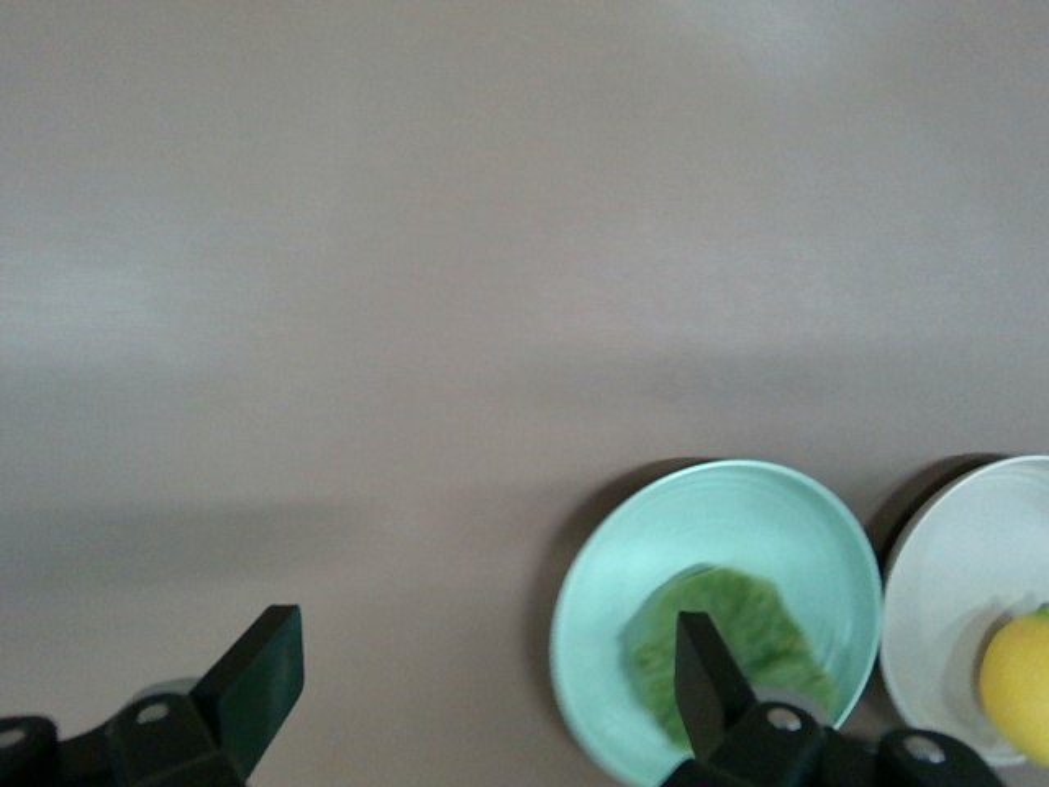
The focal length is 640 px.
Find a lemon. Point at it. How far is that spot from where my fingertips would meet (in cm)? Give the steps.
Where the fingertips would meet: at (489, 640), depth ~ 16.4 cm
Lemon: at (1018, 686), depth ~ 36.2 cm
Forward = object depth - fingertip depth = 36.2 - 16.4 = 19.8 cm
Right of the fingertips ~ 29.1 cm
Down from the fingertips ~ 10.2 cm
Total distance = sqrt(forward**2 + right**2 + down**2) = sqrt(19.8**2 + 29.1**2 + 10.2**2) = 36.6 cm
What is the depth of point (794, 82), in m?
0.36
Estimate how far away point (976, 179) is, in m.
0.39
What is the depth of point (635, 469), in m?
0.37
